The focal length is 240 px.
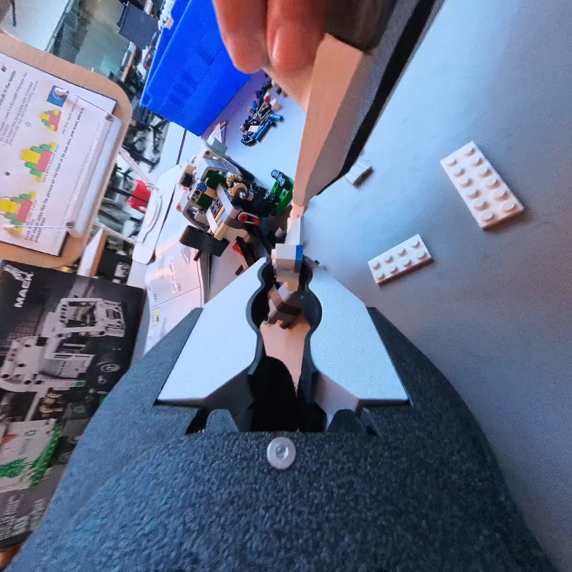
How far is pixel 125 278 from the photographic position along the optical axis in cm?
271.5

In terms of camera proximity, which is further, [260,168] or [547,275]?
[260,168]

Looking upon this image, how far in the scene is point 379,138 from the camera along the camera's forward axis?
17.4cm

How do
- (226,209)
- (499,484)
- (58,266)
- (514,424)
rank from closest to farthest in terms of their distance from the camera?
(499,484) → (514,424) → (226,209) → (58,266)

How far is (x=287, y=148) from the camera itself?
25.2 centimetres

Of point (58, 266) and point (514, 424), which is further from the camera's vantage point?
point (58, 266)

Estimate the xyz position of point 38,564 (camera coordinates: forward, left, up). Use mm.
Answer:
(39, 41, -46)

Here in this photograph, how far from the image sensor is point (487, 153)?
12.4 cm

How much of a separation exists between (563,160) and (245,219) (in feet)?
0.614

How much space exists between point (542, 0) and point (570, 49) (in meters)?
0.040

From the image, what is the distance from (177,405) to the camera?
6.3cm

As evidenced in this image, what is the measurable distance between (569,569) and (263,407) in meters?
0.141

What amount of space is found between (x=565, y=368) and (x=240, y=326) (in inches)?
4.76

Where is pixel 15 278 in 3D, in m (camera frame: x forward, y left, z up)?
(0.354, 0.399, 0.012)

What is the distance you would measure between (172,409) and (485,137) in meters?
0.185

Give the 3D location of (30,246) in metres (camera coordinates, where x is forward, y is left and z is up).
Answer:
(0.377, 0.402, 0.062)

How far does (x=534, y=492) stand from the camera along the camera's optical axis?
87 millimetres

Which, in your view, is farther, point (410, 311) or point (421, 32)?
point (410, 311)

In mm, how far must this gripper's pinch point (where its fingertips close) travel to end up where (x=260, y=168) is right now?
178

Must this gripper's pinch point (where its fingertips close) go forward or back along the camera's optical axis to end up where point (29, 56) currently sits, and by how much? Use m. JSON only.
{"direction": "forward", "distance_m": 0.235}

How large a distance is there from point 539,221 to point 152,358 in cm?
16.2

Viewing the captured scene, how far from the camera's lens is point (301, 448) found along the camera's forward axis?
0.051m

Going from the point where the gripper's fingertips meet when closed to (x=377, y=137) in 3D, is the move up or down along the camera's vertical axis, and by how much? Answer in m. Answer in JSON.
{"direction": "up", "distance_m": 0.094}

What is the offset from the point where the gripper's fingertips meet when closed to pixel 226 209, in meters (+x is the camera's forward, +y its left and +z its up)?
(0.053, 0.051, 0.051)

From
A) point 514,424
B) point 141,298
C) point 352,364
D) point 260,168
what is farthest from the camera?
point 141,298

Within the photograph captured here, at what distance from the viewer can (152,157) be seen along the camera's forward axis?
444.0 cm

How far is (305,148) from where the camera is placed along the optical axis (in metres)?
0.092
